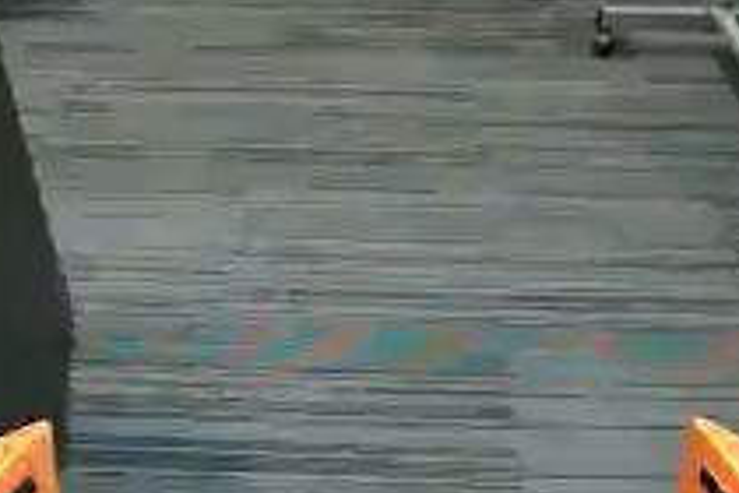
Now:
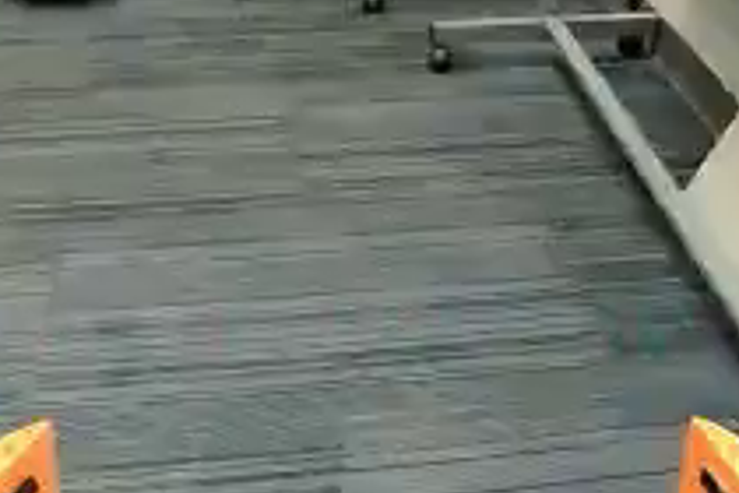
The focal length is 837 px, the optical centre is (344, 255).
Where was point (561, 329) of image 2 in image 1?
[722, 295]
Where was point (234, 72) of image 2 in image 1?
[405, 43]
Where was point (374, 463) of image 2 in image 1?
[540, 392]
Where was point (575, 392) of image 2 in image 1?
[733, 352]
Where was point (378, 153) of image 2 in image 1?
[543, 124]
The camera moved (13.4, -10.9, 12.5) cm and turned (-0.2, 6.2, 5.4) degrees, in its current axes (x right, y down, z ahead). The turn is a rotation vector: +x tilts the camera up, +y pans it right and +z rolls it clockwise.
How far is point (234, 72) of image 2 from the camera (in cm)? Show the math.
In image 1: (405, 43)
Lens distortion: small
Without the rotation = (405, 43) rotated by (0.2, -6.2, -5.4) degrees = (294, 40)
Parallax in x = 294 - 234 = 60 px
Pixels from centre = 294 - 344 = -50 px
Depth = (focal length * move right - pixels from centre * move ahead) / parallax = (837 * 13.4 - (-50) * 12.5) / 60 = (11215.8 - (-625)) / 60 = 11840.8 / 60 = 197.3 cm
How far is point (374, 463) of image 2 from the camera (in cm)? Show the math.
In image 1: (540, 392)
Lens distortion: small
Without the rotation = (540, 392) rotated by (0.2, -6.2, -5.4) degrees = (458, 372)
Parallax in y = 372 - 463 = -91 px
Pixels from centre = 372 - 255 = 117 px
Depth = (focal length * move down - pixels from centre * move ahead) / parallax = (837 * (-10.9) - 117 * 12.5) / (-91) = (-9123.3 - 1462.5) / (-91) = -10585.8 / (-91) = 116.3 cm
